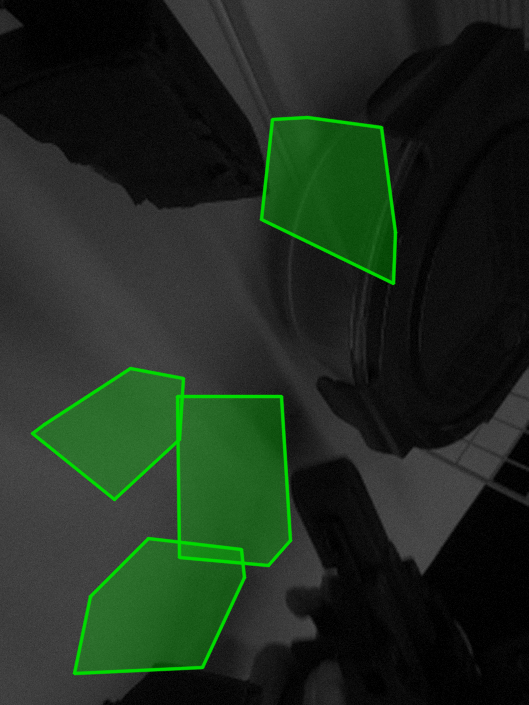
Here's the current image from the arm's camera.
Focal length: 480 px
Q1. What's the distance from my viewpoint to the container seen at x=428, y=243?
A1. 0.162 metres

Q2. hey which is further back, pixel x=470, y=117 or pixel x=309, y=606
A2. pixel x=309, y=606

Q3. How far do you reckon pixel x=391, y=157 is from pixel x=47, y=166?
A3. 0.106 metres

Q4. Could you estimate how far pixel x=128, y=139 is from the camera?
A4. 0.072 metres

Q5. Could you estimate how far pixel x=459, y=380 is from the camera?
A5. 0.206 metres

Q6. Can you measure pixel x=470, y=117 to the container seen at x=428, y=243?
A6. 0.039 metres

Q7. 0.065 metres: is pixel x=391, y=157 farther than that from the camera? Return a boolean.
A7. true

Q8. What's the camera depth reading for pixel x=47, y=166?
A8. 0.151 metres

